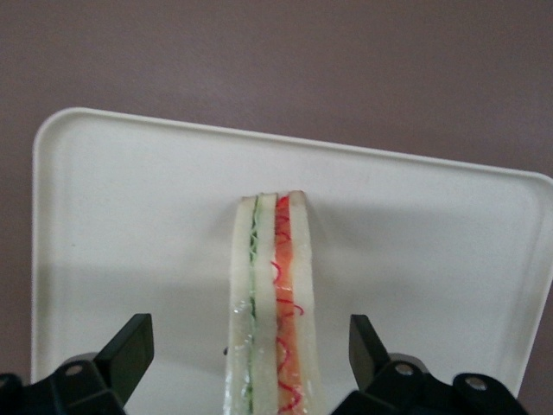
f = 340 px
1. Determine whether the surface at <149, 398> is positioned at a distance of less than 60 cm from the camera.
yes
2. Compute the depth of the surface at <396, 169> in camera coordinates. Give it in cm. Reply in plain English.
The surface at <396, 169> sits about 24.2 cm away.
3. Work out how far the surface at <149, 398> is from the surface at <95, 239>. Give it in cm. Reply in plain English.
13.7 cm
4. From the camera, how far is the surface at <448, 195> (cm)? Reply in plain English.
Its depth is about 24.5 cm.
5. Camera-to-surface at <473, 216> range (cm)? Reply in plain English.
About 24.8 cm from the camera.
